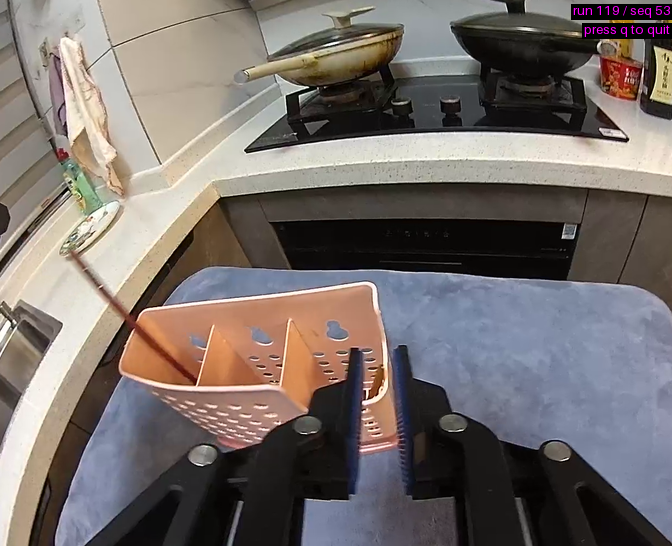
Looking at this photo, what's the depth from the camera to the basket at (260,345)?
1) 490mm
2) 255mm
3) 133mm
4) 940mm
2
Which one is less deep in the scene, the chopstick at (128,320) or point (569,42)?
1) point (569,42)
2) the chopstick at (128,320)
2
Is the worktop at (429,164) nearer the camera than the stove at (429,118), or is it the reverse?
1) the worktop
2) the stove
1
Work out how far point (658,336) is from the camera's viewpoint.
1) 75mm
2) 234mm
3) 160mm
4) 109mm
2
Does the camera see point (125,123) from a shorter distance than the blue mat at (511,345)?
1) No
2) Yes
1
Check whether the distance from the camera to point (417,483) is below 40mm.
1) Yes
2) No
2
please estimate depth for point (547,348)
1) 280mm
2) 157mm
1
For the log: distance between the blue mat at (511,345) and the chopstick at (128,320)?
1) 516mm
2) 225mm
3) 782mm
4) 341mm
4
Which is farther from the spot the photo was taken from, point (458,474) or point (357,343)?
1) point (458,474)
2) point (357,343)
2
